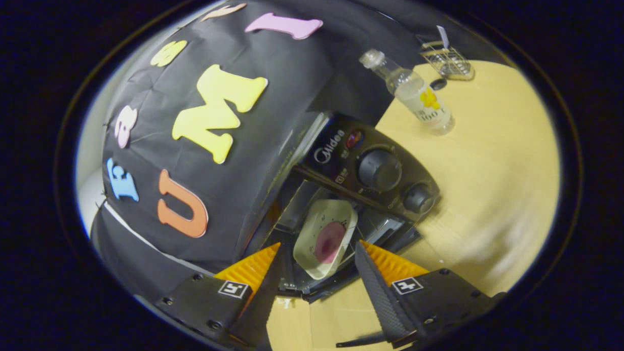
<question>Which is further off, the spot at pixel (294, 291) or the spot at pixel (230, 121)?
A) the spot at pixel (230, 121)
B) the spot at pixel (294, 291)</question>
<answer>A</answer>
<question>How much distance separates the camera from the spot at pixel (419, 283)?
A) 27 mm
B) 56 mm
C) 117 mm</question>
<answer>B</answer>
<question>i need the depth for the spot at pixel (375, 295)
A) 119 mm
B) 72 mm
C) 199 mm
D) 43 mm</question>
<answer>B</answer>
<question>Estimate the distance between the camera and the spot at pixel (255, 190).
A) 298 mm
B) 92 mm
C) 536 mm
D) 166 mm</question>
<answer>C</answer>
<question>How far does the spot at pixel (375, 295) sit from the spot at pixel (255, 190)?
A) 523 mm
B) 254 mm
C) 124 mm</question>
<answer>A</answer>
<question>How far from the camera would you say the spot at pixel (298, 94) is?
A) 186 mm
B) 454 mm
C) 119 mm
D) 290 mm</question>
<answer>B</answer>
